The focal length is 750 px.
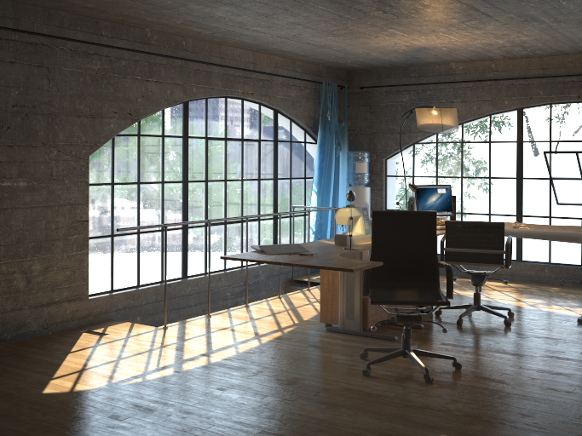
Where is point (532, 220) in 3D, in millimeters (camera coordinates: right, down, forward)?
(6824, 45, 21505)

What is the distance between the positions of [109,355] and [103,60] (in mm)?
2451

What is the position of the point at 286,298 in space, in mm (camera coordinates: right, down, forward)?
(-43, 783, 7443)

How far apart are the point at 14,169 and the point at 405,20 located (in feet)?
10.9

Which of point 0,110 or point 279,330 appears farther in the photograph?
point 279,330

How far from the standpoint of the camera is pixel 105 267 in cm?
2244

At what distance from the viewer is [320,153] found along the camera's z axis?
8.97 meters

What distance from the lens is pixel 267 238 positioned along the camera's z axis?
127ft

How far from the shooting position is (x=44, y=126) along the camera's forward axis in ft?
18.7

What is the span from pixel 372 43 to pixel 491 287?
2934 millimetres

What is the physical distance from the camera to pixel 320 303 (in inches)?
240

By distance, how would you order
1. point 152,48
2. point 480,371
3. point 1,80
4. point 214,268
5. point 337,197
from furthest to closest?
point 214,268 > point 337,197 > point 152,48 > point 1,80 > point 480,371

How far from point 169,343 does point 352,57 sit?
4193 mm

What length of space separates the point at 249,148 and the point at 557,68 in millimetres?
32188

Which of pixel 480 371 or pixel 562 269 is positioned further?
pixel 562 269

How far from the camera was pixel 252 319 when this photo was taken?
21.2 feet

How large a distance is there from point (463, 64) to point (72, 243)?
5.11 meters

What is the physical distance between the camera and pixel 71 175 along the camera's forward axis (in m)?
5.95

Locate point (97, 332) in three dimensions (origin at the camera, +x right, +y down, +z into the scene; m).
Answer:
(-1.52, 0.89, 5.94)

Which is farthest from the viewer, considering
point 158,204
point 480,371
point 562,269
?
point 158,204

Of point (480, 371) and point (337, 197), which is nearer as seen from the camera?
point (480, 371)

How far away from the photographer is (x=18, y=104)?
5.49 m

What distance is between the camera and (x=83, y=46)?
19.6 ft
